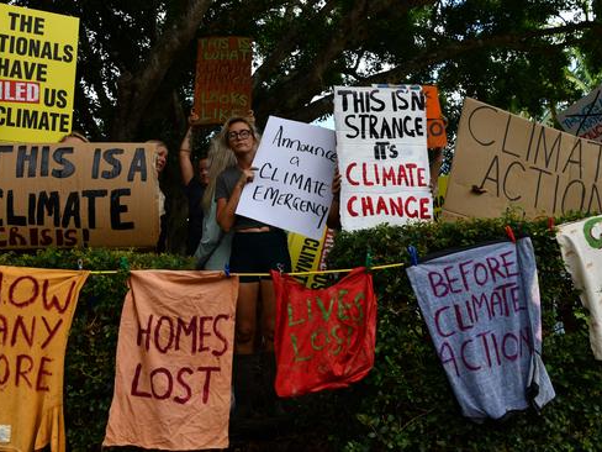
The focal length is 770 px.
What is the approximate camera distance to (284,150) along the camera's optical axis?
5.50 meters

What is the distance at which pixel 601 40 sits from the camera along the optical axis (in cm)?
1103

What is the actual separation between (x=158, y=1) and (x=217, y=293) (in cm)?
888

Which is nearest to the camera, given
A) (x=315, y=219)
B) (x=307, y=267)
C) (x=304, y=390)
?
(x=304, y=390)

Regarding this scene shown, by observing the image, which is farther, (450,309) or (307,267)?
(307,267)

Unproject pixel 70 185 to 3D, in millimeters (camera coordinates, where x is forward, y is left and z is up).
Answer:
(5148, 1537, 268)

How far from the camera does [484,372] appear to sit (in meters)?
4.59

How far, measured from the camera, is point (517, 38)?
11597 mm

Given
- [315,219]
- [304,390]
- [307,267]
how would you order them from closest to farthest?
1. [304,390]
2. [315,219]
3. [307,267]

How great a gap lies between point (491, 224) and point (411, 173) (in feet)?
2.71

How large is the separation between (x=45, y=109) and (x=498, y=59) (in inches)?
388

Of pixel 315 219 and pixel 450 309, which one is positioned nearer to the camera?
pixel 450 309

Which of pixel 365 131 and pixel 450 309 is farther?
pixel 365 131

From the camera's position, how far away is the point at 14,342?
448 cm

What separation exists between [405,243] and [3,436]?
103 inches

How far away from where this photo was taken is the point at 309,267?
24.6 ft

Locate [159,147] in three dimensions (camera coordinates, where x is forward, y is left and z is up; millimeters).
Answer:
(6186, 1133, 628)

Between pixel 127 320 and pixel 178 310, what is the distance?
0.30 metres

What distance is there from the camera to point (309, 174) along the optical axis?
18.1 feet

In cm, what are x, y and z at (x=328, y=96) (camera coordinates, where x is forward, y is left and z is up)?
(1147, -41, 191)

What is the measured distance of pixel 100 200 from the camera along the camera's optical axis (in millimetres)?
5134

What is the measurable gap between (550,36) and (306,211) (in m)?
8.21

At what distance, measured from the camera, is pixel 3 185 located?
510 cm
